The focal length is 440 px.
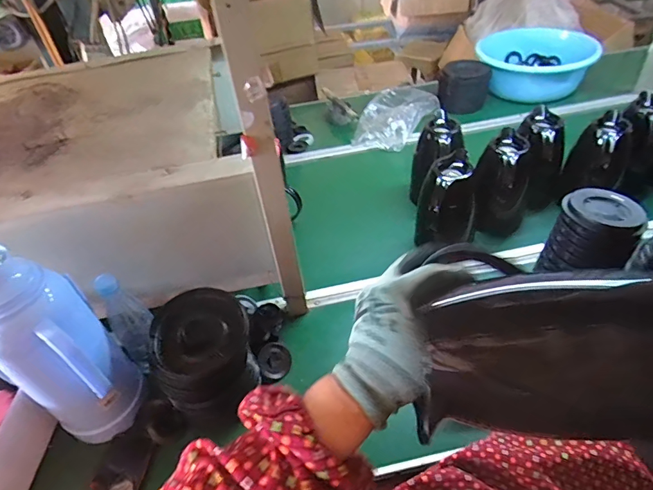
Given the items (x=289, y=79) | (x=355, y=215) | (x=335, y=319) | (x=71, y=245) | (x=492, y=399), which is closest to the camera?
(x=492, y=399)

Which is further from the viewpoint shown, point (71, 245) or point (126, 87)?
point (126, 87)

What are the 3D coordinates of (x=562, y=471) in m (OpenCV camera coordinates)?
(0.261, 0.250, 0.484)

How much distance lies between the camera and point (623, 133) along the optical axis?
94.5 centimetres

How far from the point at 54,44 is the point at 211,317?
120.9cm

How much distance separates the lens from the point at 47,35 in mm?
1333

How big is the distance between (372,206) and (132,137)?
63.1 cm

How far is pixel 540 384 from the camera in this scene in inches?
12.24

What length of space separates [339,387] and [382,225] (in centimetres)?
85.4

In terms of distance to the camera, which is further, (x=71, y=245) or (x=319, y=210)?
(x=319, y=210)

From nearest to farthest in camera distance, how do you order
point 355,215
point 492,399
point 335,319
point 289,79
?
point 492,399
point 335,319
point 355,215
point 289,79

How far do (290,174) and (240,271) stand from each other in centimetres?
51.9

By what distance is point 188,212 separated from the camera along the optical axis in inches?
27.72

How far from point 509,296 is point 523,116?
1353 millimetres

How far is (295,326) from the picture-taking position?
2.825ft

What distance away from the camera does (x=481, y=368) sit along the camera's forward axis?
1.029 ft

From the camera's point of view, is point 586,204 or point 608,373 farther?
point 586,204

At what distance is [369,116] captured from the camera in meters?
1.482

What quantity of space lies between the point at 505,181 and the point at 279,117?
69.5 cm

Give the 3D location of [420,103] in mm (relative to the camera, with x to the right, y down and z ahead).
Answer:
(286, -428, 1328)

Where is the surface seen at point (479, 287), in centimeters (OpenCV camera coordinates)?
(12.0, 3.3, 34.3)

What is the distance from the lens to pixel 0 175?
0.727 m

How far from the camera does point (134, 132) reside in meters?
0.795
